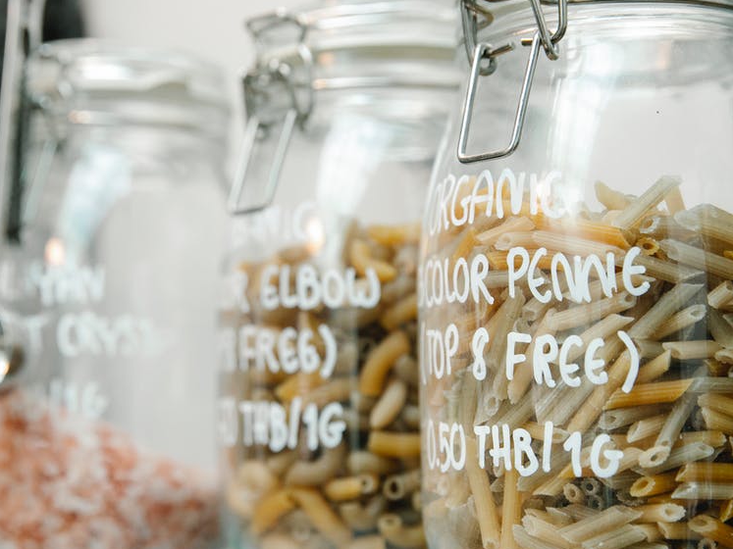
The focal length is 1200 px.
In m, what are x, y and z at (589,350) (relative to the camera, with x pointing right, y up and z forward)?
(0.07, -0.02, 0.38)

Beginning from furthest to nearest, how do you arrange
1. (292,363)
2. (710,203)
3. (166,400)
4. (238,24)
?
(238,24)
(166,400)
(292,363)
(710,203)

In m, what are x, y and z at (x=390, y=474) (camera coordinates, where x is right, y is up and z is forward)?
(0.01, -0.09, 0.52)

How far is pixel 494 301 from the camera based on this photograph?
413mm

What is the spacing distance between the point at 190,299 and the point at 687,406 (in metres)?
0.35

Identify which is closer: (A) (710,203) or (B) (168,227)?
(A) (710,203)

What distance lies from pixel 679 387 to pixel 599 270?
0.04 metres

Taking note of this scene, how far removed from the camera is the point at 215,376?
67 centimetres

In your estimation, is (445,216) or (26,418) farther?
(26,418)

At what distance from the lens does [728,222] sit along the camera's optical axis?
389mm

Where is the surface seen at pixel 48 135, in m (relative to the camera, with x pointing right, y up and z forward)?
(-0.18, 0.08, 0.69)

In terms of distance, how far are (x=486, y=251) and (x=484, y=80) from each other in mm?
87

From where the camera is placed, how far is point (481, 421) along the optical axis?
1.36 feet

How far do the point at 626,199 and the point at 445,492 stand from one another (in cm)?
13

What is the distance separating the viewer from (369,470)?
52 centimetres

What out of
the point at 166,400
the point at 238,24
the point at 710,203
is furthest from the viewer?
the point at 238,24

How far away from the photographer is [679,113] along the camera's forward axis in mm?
420

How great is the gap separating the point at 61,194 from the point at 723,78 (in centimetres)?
38

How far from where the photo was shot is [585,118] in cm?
42

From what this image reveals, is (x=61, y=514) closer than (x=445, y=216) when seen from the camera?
No

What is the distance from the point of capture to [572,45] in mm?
432

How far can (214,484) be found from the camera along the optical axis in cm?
65

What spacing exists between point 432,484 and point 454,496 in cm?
2
